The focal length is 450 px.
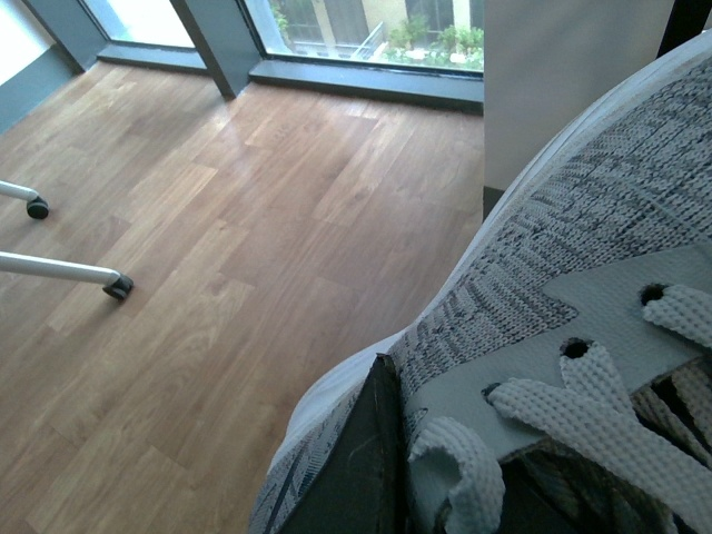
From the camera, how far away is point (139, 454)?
0.780m

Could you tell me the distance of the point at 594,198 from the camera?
3.33 inches

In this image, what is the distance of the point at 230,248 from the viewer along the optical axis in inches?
40.33

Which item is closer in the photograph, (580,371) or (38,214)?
(580,371)

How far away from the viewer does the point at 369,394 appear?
80mm

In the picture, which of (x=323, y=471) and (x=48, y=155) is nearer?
(x=323, y=471)

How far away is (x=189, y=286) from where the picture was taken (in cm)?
98.4

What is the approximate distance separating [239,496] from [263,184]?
728 mm

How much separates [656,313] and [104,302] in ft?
3.768

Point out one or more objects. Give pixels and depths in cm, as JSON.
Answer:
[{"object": "grey knit sneaker", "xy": [579, 221], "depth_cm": 8.3}]

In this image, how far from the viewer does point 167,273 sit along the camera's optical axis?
3.372ft

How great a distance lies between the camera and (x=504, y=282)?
85 millimetres

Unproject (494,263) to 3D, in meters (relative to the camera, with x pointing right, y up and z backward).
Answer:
(0.028, 0.002, -0.091)

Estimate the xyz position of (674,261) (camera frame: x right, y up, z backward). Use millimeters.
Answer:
(50, 2, -69)

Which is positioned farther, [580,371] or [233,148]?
[233,148]

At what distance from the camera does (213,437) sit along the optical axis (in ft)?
2.507

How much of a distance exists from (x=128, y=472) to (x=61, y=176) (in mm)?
1043

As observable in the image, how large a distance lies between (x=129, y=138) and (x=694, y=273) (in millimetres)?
1622
